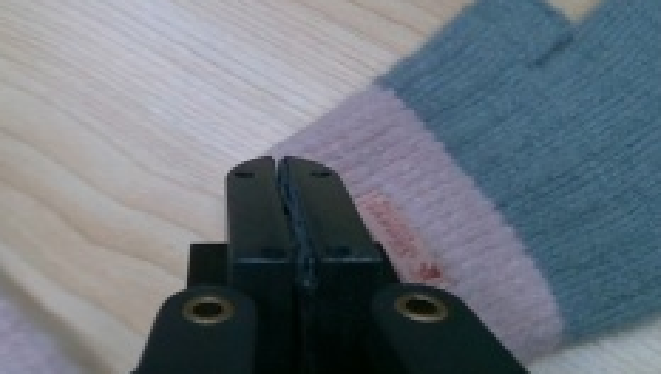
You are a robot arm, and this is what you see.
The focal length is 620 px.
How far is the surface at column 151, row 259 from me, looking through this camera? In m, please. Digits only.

0.175

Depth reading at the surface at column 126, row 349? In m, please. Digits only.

0.164

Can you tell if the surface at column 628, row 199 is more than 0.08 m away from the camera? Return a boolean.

True

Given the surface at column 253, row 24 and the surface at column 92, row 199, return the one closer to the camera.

surface at column 92, row 199

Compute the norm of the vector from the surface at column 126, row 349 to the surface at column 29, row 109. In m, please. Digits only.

0.086

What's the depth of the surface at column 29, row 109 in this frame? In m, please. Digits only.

0.188

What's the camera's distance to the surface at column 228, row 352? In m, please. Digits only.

0.063

